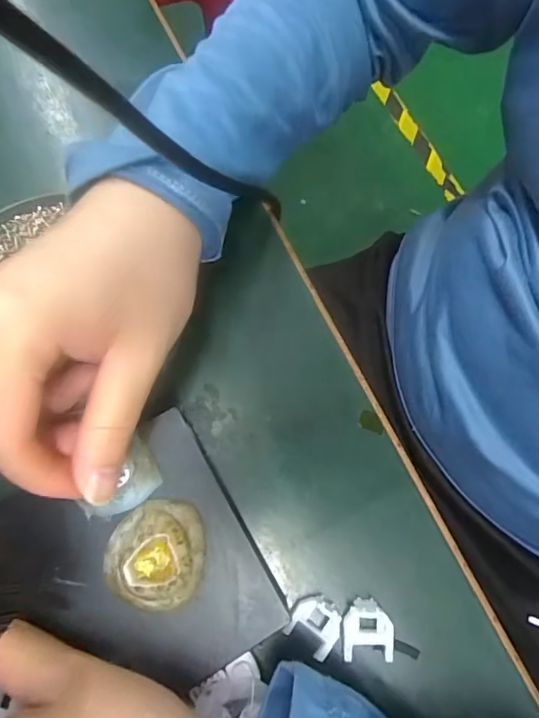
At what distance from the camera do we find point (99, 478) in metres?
0.18

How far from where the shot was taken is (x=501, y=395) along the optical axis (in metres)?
0.30

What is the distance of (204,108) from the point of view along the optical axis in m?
0.20

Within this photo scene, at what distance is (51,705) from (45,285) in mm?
133

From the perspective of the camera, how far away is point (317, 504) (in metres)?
0.34

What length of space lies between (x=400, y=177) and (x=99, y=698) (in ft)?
4.14

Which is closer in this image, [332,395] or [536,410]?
[536,410]

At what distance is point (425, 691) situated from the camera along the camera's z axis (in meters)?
0.21

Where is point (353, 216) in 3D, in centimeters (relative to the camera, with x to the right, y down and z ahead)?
(21.5, -36.4, 119.8)

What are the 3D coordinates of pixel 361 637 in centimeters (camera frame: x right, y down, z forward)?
(4.0, 12.2, 20.4)

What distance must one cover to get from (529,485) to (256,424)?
0.20m

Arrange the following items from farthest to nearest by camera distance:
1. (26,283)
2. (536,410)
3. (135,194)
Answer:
(536,410), (135,194), (26,283)

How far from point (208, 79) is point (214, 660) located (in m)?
0.24

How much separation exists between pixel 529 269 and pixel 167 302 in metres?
0.21

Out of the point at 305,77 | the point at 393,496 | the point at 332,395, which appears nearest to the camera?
the point at 305,77

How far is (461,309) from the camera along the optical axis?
32.0 centimetres

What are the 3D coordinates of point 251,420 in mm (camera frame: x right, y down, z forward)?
(-15, 51, 386)

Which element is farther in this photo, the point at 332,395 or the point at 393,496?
the point at 332,395

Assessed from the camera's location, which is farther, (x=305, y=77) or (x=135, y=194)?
(x=305, y=77)

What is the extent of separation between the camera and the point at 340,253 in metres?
1.19

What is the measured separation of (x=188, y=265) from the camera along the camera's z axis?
0.19 m

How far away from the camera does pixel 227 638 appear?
0.19 meters
